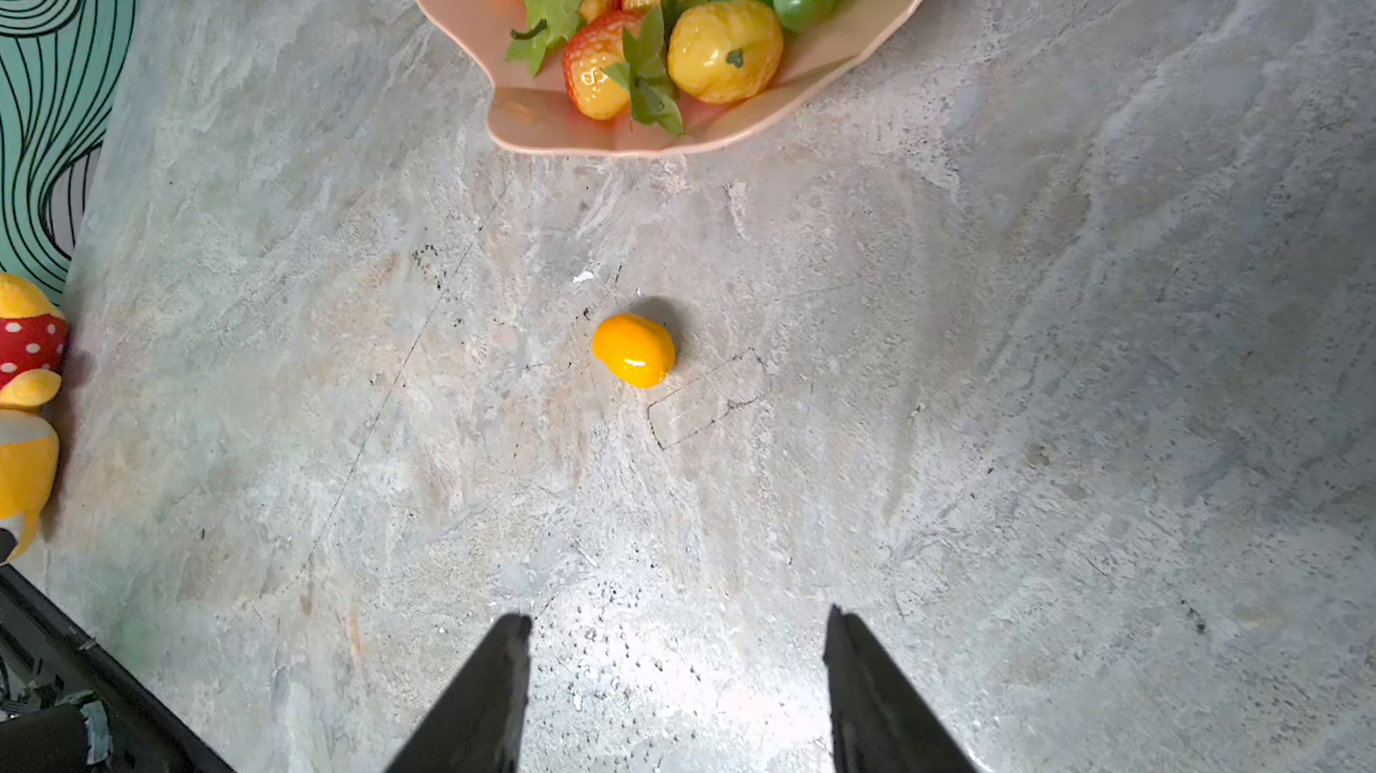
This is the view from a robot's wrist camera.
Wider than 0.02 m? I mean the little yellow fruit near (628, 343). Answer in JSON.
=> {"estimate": true}
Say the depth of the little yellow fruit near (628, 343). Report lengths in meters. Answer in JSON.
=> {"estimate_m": 0.238}
